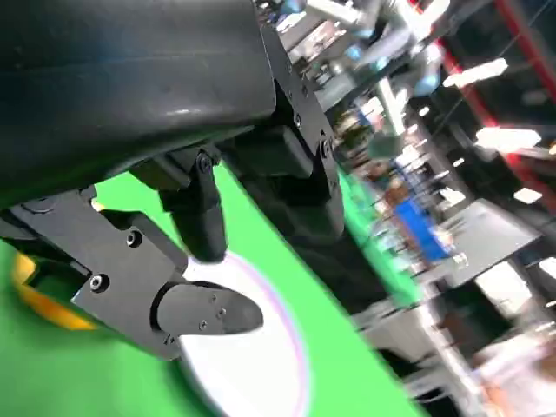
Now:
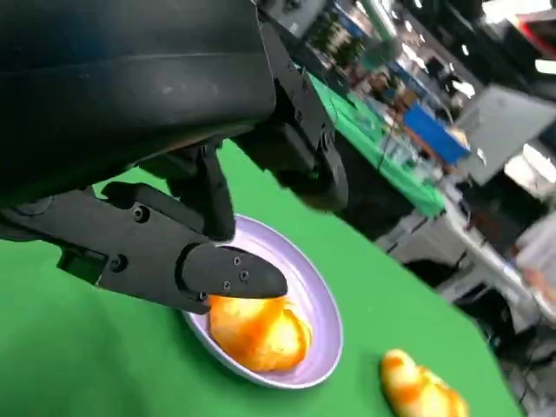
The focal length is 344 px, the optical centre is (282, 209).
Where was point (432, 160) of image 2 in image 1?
[413, 253]
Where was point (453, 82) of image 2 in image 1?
[441, 189]
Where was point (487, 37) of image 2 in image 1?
[476, 158]
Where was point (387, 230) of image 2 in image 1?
[358, 311]
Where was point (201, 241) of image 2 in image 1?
moved
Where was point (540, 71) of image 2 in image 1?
[519, 199]
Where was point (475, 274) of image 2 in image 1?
[435, 376]
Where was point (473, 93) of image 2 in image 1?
[458, 202]
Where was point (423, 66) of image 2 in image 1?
[418, 168]
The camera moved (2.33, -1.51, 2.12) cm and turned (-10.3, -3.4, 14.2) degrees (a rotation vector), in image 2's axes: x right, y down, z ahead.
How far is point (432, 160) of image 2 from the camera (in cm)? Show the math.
Same point in image 1: (413, 253)
Lens distortion: small
Corrected for the turn = (413, 253) rotated by (10.3, 3.4, -14.2) degrees = (436, 155)
Disparity in y = 155 - 160 = -5 px, too small to triangulate
Estimated depth ≈ 119.5 cm
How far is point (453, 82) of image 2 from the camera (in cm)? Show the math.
Same point in image 1: (441, 189)
Lens distortion: small
Corrected for the turn = (441, 189) rotated by (10.3, 3.4, -14.2) degrees = (455, 80)
Disparity in x = 455 - 453 = 2 px, too small to triangulate
Estimated depth ≈ 444.1 cm
